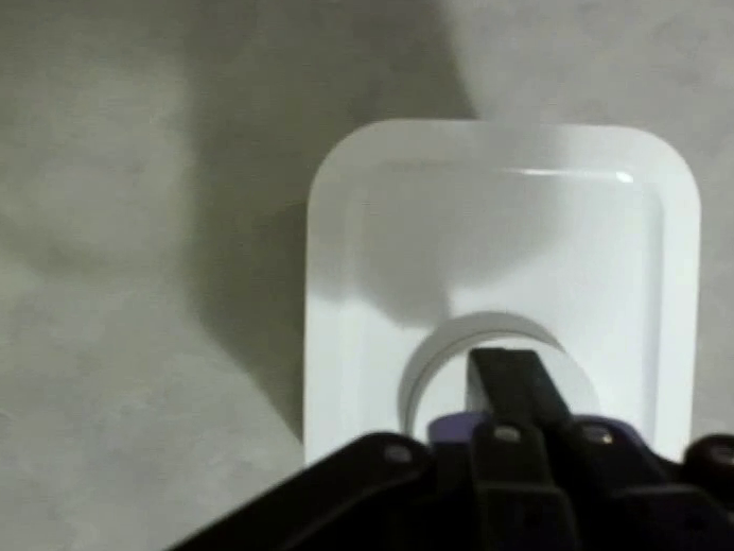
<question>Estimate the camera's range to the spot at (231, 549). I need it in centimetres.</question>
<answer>Close to 9.6 cm.</answer>
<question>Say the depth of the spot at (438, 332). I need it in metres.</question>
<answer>The camera is 0.212 m from the spot at (438, 332).</answer>
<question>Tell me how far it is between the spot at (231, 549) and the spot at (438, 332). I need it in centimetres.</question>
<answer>Straight line: 12.3 cm.</answer>
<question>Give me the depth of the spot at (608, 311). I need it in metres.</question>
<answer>The depth is 0.214 m.</answer>
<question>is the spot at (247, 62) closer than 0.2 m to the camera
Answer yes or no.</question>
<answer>No</answer>
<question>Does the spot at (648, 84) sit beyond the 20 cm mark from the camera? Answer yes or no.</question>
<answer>Yes</answer>
